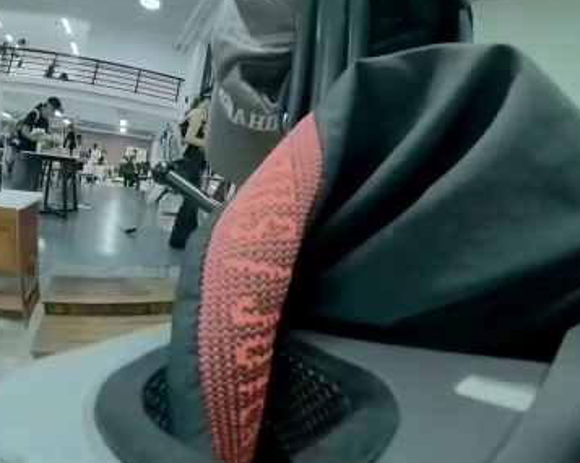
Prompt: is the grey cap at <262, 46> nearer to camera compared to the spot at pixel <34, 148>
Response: Yes

